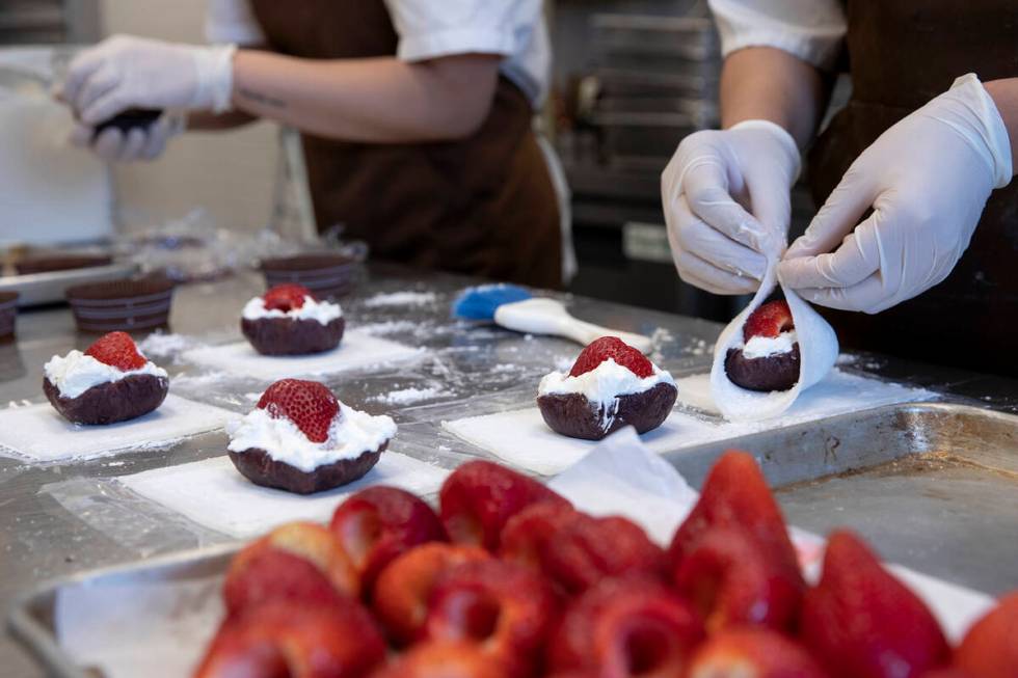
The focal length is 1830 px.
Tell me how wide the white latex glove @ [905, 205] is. Around 4.0 inches, I'd say.
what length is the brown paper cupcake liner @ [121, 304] That's around 2.7 inches.
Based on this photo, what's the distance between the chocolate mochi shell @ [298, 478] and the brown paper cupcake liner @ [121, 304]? Around 17.3 inches, point to point.
